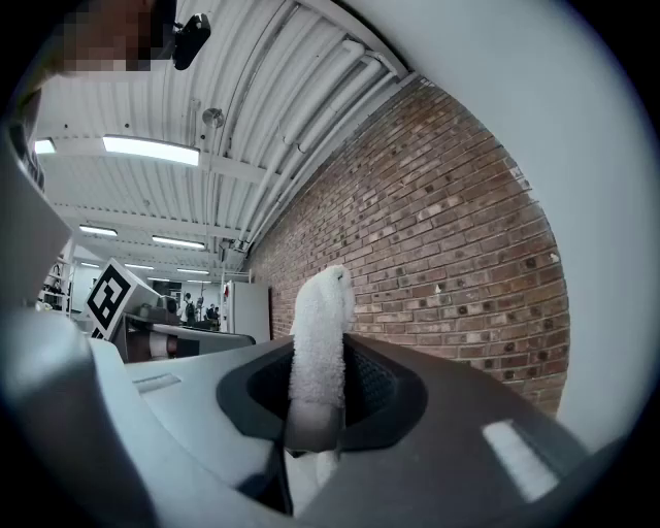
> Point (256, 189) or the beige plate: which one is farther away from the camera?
Can't see any beige plate.
> the depth at the cloth? Roughly is fine.
97 millimeters.
> Determine the distance from point (395, 159) to point (433, 281). Roughly is fine.
744 millimeters.
